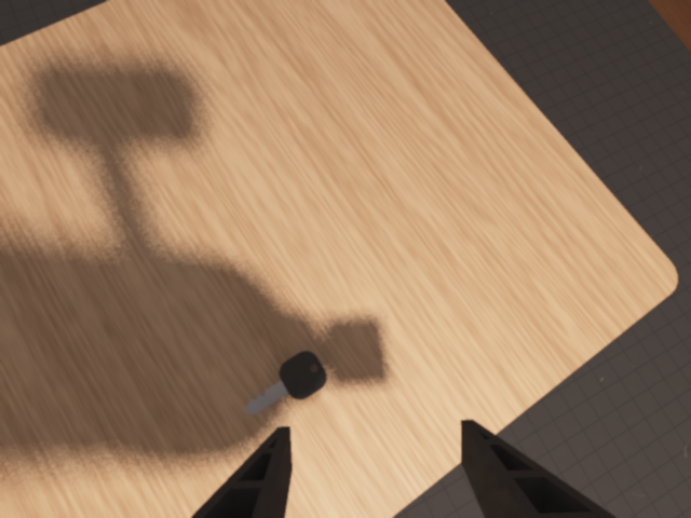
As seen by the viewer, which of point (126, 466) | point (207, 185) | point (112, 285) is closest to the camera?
point (126, 466)

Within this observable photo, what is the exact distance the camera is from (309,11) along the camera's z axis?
30.8 centimetres

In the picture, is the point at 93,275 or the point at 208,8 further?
the point at 208,8

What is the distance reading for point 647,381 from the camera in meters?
0.253

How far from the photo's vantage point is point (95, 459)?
0.222 meters

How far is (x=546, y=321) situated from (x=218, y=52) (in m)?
0.260

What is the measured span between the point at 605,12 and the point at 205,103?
0.288 metres

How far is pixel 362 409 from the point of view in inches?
9.35

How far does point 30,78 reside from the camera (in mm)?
278

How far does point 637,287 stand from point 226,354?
0.783 feet

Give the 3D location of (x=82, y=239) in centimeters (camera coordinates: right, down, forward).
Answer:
(-14.5, -1.1, 25.2)

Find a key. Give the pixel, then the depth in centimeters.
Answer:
(293, 381), 23.6 centimeters

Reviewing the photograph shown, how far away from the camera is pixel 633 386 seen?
252mm

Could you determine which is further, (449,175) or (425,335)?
(449,175)

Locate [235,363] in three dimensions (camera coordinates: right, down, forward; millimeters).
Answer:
(-58, 55, 239)

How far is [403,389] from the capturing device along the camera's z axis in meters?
0.242

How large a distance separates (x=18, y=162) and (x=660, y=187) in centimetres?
38.8

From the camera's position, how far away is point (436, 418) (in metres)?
0.239
